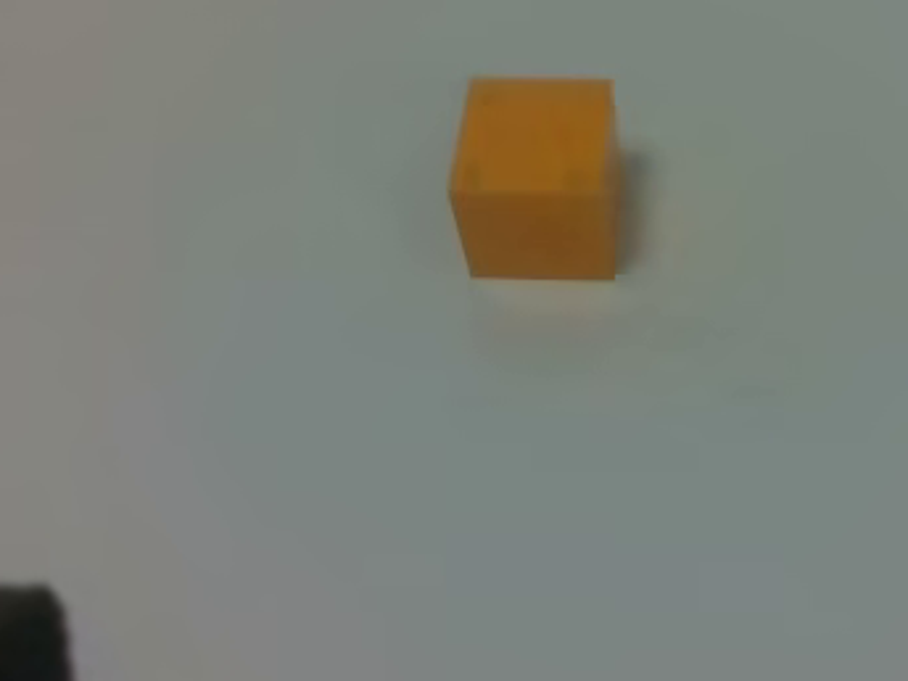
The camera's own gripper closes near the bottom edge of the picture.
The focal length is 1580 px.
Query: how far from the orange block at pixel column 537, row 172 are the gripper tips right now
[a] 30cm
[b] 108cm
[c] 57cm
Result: [a]
